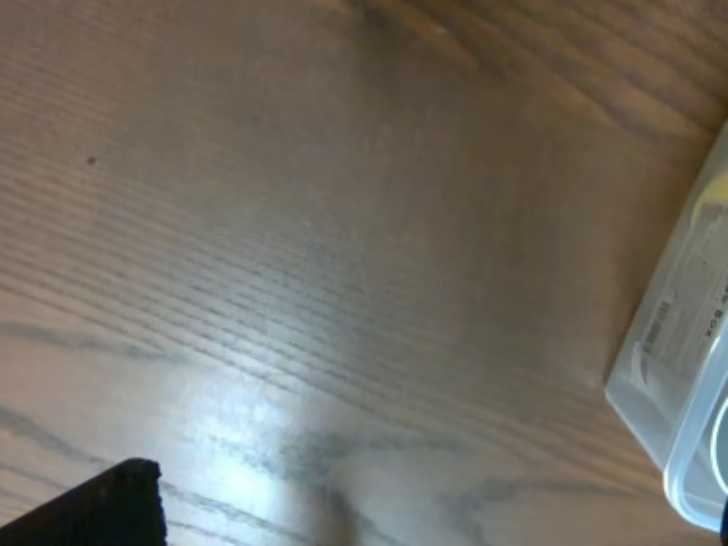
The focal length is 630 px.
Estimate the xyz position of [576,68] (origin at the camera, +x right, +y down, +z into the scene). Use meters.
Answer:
(0.102, -0.099, 0.293)

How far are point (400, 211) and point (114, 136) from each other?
0.135 metres

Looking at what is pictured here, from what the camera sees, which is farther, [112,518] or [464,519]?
[464,519]

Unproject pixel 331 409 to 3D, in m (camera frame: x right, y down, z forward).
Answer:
(-0.016, 0.070, 0.324)

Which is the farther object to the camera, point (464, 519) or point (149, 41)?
point (464, 519)

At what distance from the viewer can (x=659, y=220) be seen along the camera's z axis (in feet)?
1.008

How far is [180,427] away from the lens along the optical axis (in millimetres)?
325

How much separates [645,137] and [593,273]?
0.237 ft

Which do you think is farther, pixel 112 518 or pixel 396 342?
pixel 396 342

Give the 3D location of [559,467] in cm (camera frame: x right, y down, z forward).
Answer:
(10.6, 10.6, 33.1)

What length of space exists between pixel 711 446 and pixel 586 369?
0.099 m

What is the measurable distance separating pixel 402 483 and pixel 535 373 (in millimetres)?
92

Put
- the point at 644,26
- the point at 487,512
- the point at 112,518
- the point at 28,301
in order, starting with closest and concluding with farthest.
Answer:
the point at 112,518, the point at 644,26, the point at 28,301, the point at 487,512

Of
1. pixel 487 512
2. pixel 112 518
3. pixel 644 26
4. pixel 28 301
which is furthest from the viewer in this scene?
pixel 487 512

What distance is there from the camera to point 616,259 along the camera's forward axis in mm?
310

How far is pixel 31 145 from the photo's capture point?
0.983 ft

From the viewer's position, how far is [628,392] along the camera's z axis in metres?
0.296

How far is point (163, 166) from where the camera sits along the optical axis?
301 millimetres

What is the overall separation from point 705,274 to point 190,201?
0.235 meters

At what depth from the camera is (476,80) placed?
0.965 ft

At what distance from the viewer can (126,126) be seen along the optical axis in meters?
0.298

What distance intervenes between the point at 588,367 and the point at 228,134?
0.703 feet

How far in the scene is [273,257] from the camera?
1.015 ft
